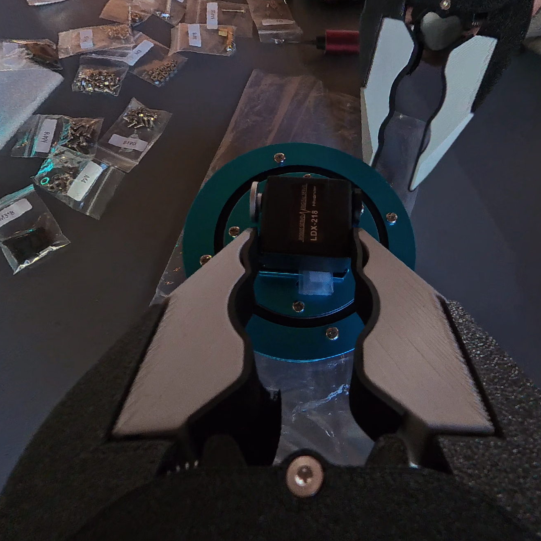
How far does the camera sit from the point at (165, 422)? 2.6in, roughly.
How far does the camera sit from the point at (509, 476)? 2.0in, roughly.
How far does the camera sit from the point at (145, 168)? 10.6in, roughly.
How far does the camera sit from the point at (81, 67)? 11.8in, roughly.
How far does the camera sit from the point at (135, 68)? 11.8in, roughly.
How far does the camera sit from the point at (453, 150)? 10.7in, roughly.
